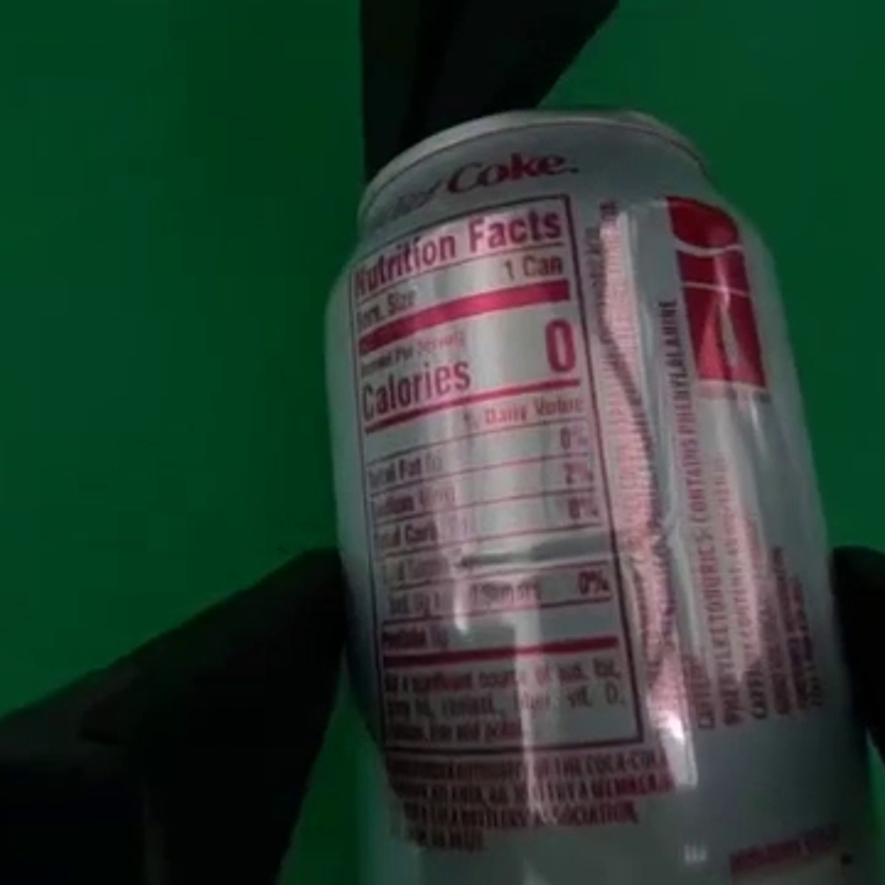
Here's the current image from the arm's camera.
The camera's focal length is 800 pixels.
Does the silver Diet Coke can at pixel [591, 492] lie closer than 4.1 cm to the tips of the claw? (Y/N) Y
